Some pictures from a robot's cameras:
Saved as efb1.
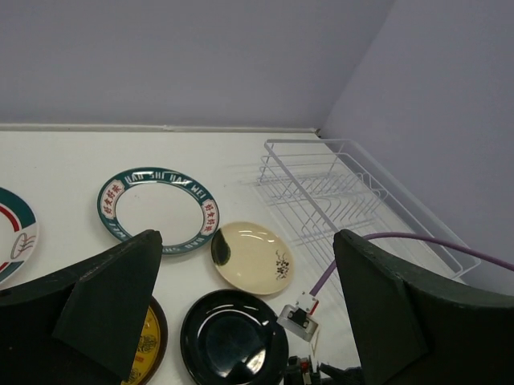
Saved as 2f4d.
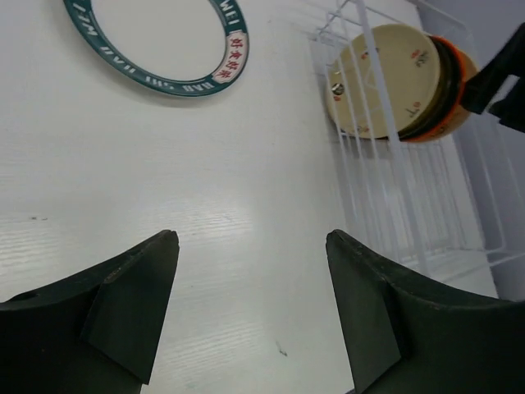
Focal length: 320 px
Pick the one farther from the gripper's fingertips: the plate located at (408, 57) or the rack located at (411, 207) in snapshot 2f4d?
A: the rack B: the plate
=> B
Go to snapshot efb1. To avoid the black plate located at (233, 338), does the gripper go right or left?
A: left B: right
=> B
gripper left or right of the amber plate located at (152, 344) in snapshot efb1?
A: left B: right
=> B
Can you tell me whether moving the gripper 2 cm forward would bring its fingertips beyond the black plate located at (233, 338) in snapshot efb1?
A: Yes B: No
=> B
